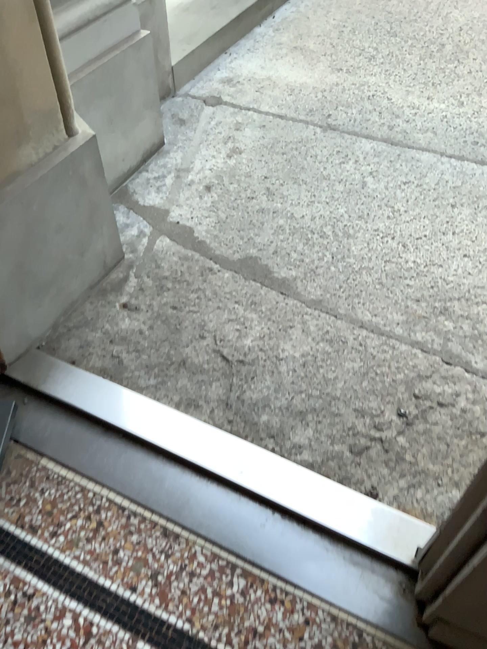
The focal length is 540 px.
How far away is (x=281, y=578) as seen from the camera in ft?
3.92

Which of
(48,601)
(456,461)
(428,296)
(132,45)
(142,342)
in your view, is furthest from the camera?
(132,45)

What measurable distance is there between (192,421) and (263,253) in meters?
0.74

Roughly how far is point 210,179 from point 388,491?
146cm

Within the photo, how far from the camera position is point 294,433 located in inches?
56.7

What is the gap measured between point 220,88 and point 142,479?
2174 millimetres

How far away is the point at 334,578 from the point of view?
119 cm

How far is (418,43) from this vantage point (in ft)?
10.4

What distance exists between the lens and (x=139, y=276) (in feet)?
6.12

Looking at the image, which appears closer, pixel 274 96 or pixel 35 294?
pixel 35 294

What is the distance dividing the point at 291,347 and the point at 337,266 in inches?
16.3

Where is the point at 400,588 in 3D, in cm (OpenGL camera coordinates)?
(34, -59, -118)

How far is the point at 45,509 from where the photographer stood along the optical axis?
1.30 meters

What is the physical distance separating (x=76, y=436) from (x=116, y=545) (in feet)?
1.04

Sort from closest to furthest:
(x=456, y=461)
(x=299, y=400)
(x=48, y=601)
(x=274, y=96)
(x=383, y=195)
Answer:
(x=48, y=601) → (x=456, y=461) → (x=299, y=400) → (x=383, y=195) → (x=274, y=96)

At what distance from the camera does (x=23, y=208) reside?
4.60ft

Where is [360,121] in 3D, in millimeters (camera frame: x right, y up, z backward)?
(556, 926, -2562)

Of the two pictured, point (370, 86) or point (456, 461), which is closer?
point (456, 461)

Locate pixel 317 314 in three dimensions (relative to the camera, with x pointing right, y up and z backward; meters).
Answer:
(0.24, 0.01, -1.74)

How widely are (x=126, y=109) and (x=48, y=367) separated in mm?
1065

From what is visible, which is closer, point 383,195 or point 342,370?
point 342,370

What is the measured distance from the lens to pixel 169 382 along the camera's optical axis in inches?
61.5

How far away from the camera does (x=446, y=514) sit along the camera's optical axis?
1.01 metres
